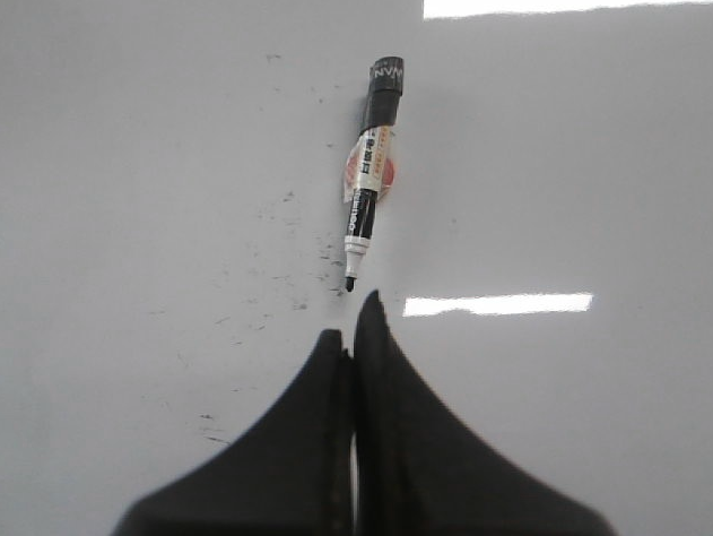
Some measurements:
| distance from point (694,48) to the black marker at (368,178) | 23 centimetres |
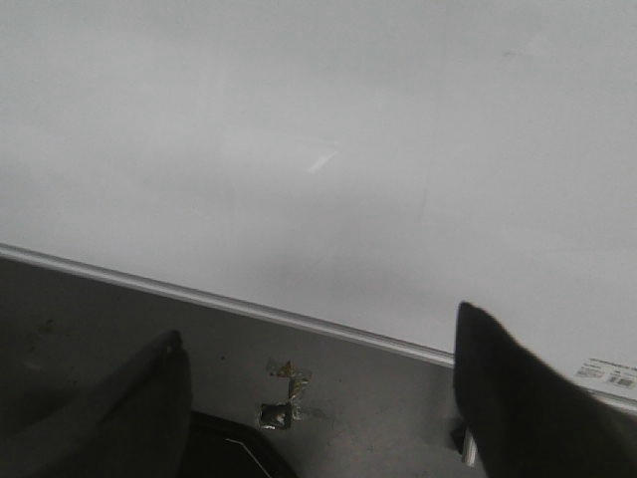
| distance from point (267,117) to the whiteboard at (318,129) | 3 centimetres |
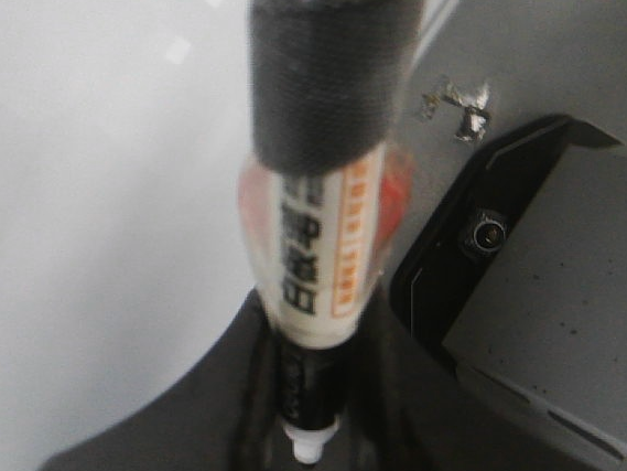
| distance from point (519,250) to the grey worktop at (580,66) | 47 centimetres |
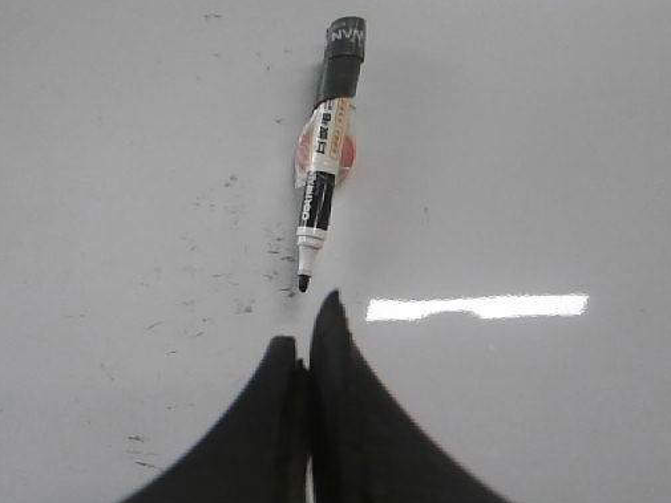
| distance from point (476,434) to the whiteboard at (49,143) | 27 centimetres |
